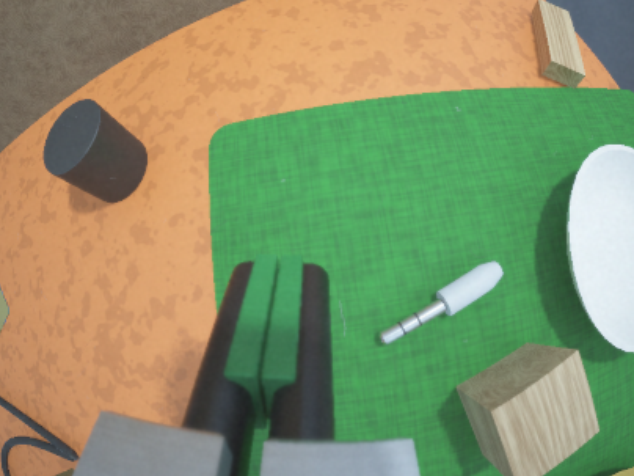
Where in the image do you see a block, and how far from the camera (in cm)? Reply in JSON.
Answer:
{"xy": [557, 44], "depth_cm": 14.1}

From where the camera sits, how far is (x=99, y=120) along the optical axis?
0.123 metres

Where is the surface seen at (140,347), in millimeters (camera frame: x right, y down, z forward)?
(-90, 58, 146)

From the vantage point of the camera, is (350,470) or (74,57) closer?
(350,470)

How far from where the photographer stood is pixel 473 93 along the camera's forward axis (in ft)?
0.506

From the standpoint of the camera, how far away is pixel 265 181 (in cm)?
15.4

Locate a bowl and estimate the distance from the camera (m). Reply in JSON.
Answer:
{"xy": [628, 247], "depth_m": 0.124}

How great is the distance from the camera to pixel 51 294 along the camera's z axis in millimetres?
157

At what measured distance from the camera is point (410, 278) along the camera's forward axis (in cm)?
13.9

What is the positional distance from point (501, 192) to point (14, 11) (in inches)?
21.18

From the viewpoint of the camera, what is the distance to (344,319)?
0.138 m

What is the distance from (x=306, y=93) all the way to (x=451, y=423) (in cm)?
17.9

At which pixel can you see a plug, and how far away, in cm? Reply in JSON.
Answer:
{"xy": [448, 300], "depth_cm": 12.4}

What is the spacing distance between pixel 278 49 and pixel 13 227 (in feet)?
0.759

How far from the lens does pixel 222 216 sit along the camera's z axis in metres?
0.153

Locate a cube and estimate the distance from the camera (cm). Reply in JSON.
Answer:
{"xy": [531, 410], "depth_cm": 8.6}

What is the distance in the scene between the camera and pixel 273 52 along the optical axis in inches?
6.88

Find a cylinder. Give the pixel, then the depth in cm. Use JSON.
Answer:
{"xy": [94, 153], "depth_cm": 12.4}

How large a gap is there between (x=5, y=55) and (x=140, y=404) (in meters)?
0.487

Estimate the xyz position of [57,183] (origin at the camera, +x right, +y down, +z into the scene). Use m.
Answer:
(-0.177, -0.034, 0.173)

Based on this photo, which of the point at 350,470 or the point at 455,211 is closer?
the point at 350,470
